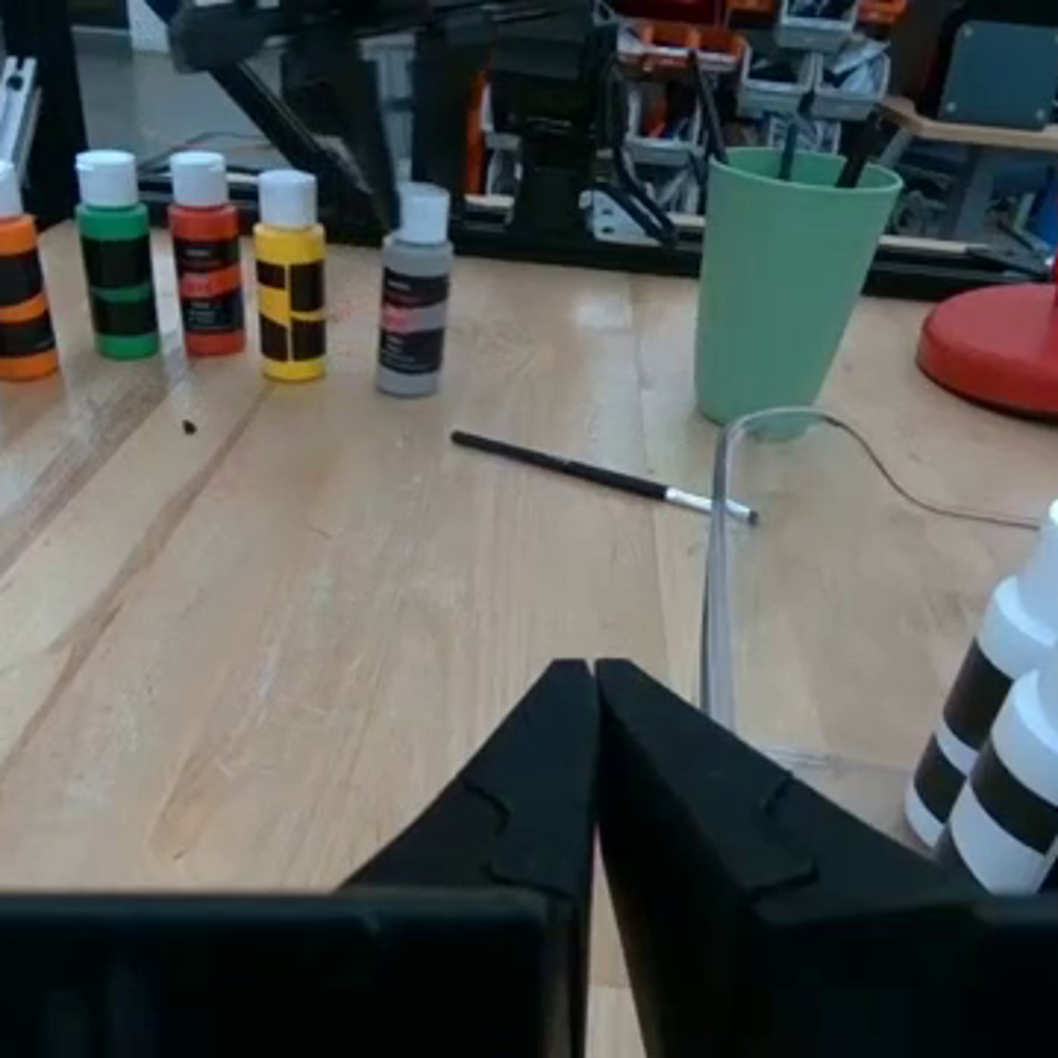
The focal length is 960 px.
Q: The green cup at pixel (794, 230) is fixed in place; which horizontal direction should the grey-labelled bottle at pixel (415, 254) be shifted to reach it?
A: right
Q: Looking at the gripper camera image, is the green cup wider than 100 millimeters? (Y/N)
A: N
